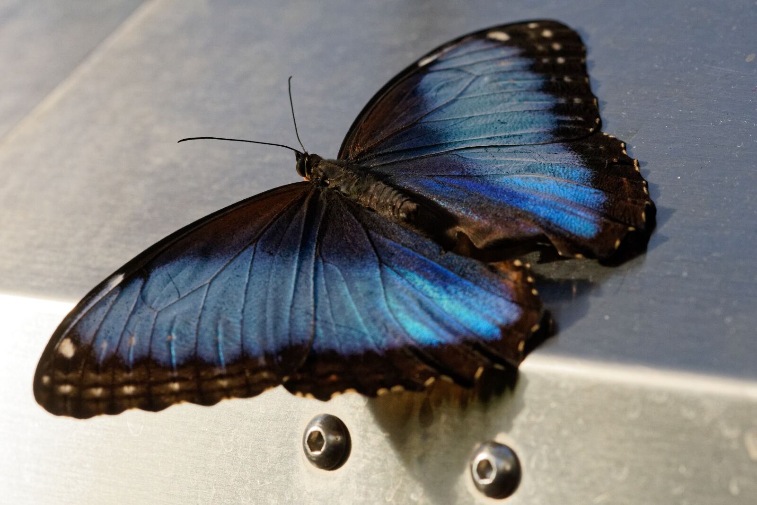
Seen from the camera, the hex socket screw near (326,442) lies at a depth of 178 millimeters.
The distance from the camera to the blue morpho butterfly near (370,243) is 189 millimeters.
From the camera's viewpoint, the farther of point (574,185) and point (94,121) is point (94,121).
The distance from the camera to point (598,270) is 182 millimeters.
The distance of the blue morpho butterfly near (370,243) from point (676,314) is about 57 millimeters.
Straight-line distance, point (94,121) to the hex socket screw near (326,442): 132 millimeters.
